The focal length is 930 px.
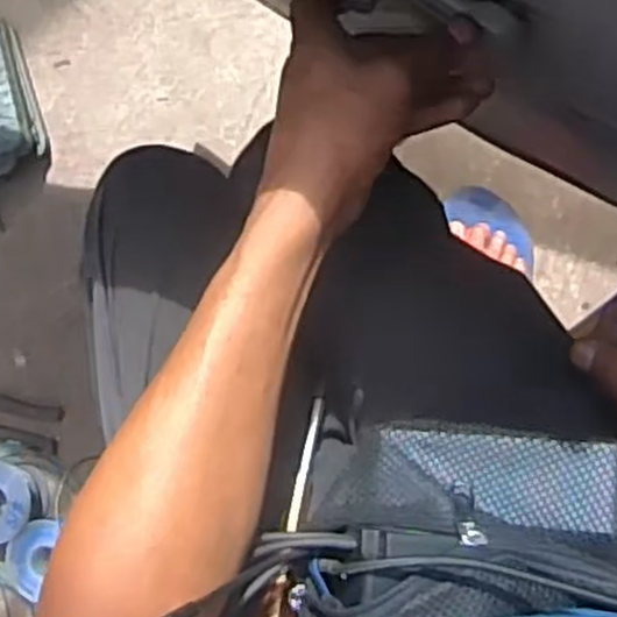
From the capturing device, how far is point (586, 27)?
1.515 ft

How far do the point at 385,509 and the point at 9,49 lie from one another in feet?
2.770

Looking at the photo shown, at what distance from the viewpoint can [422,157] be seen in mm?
1055

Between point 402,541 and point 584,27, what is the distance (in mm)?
262

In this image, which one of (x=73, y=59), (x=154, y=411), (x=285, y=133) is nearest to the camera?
(x=154, y=411)

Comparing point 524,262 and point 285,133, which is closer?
point 285,133

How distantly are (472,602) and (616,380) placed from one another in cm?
13.9

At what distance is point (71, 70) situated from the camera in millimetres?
1134

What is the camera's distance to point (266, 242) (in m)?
0.427

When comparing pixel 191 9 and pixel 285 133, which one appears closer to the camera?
pixel 285 133

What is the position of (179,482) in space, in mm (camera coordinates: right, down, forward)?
(-57, 77, 404)

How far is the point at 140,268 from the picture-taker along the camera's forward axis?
23.25 inches

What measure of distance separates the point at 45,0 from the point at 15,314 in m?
0.378

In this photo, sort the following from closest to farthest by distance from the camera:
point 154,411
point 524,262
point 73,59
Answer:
point 154,411 < point 524,262 < point 73,59

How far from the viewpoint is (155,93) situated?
3.653 feet

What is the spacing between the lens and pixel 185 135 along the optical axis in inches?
43.00

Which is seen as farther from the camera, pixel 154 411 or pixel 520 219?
pixel 520 219

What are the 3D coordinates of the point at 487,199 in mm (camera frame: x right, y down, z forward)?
(196, -118, 1045)

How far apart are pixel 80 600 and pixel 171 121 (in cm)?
80.1

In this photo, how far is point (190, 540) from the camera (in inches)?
15.91

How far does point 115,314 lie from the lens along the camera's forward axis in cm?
59.8

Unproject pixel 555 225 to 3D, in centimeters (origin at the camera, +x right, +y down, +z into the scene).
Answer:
(27.5, -9.1, 105.7)

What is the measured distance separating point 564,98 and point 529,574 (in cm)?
26.7
